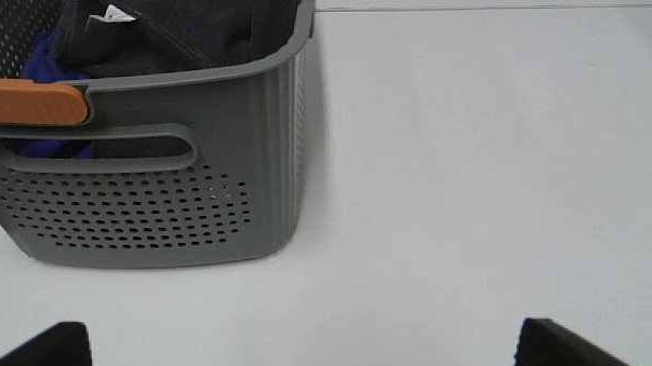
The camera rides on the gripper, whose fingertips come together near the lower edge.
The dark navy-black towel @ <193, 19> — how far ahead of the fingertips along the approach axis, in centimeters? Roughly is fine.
That'd be 38cm.
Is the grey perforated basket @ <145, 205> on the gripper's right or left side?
left
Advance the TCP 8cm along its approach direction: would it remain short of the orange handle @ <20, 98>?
yes
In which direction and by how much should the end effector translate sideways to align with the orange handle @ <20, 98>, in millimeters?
My estimate is 147mm to the left.
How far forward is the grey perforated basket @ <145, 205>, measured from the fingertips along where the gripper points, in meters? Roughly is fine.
Roughly 0.25m ahead of the tips.
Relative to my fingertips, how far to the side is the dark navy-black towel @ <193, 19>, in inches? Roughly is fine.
I'd say 3in to the left.
